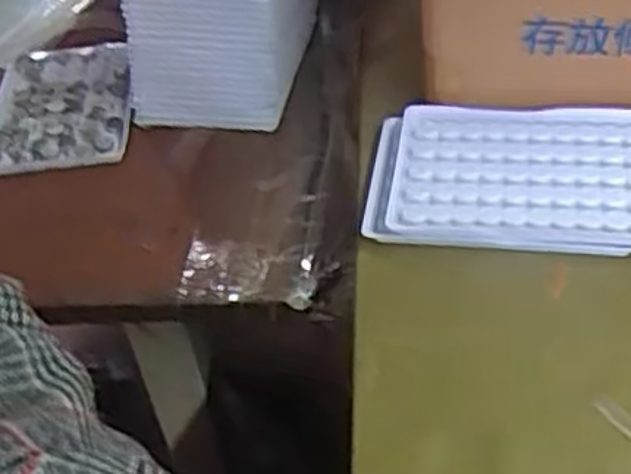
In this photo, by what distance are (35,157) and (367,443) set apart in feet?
1.06

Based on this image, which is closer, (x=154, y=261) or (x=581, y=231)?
(x=581, y=231)

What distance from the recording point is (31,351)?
1.165ft

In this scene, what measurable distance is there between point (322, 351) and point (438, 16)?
62.2cm

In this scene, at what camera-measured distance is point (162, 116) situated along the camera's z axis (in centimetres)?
59.7

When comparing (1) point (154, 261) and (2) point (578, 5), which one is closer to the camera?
(2) point (578, 5)

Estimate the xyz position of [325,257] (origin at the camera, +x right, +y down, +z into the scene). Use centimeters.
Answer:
(0.5, 1.1, 50.4)

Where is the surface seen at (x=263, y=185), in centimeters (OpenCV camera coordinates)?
(-3.0, -3.0, 54.9)

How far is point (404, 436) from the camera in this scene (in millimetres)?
369

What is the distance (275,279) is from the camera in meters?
0.49

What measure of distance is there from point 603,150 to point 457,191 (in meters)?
0.08

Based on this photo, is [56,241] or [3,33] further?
[3,33]

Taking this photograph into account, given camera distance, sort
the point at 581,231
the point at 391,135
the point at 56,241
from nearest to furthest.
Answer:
the point at 581,231, the point at 391,135, the point at 56,241

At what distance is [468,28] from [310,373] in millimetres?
645

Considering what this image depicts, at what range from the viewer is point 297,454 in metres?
1.06

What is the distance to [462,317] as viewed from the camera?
0.41 meters

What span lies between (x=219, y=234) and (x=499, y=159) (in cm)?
16.3

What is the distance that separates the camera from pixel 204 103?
581mm

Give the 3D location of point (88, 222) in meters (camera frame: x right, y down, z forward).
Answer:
(-0.131, -0.008, 0.548)

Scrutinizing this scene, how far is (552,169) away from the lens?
455 millimetres

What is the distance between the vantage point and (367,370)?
1.288 ft

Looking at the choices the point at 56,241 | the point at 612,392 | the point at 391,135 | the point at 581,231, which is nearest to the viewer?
the point at 612,392

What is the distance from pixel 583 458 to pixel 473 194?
5.70 inches
